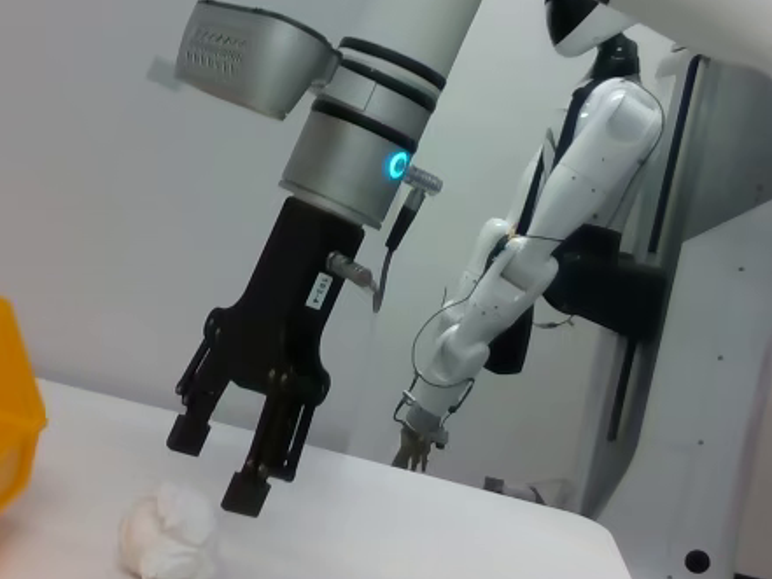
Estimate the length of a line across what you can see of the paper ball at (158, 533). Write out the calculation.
Real size: about 4.7 cm
Endpoints: (121, 533), (214, 533)
Size in pixels = 214 - 121 = 93 px
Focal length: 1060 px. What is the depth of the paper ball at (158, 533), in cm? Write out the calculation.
Depth = focal length * real size / size in pixels = 1060 * 4.7 / 93 = 53.6 cm
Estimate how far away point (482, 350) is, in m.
1.773
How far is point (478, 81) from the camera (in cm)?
234.0
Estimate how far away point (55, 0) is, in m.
0.837
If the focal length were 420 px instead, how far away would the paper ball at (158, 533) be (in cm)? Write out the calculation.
Depth = focal length * real size / size in pixels = 420 * 4.7 / 93 = 21.2 cm
